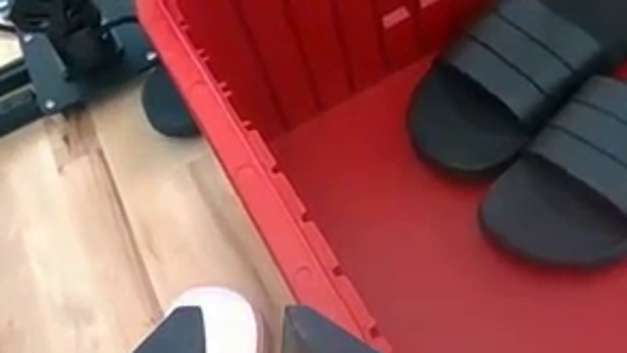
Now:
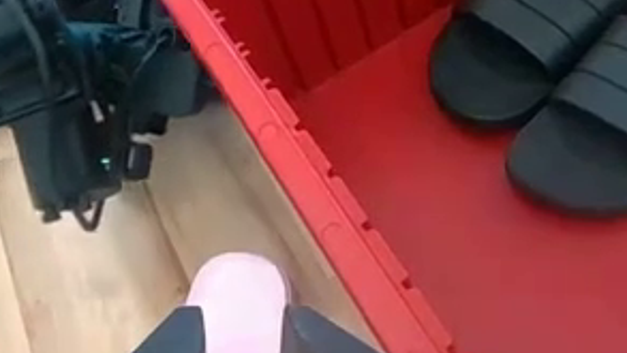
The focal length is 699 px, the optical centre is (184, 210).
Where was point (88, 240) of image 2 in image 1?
[66, 266]
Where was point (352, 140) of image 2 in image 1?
[330, 180]
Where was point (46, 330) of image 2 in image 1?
out of view
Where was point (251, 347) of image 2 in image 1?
out of view
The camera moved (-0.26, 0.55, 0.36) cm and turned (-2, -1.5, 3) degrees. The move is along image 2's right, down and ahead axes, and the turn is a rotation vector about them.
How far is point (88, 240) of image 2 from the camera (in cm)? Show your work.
Same point in image 1: (66, 266)
Lens distortion: small
With the camera's turn undone = (66, 266) rotated by (2, 1.5, -3) degrees = (87, 247)
Parallax in y = 247 - 240 = 7 px, too small to triangulate
Depth ≈ 58.9 cm
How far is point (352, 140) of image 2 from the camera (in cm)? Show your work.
Same point in image 1: (330, 180)
Lens distortion: small
With the camera's turn undone = (330, 180) rotated by (2, 1.5, -3) degrees = (347, 147)
Parallax in y = 147 - 140 = 7 px, too small to triangulate
Depth ≈ 54.1 cm
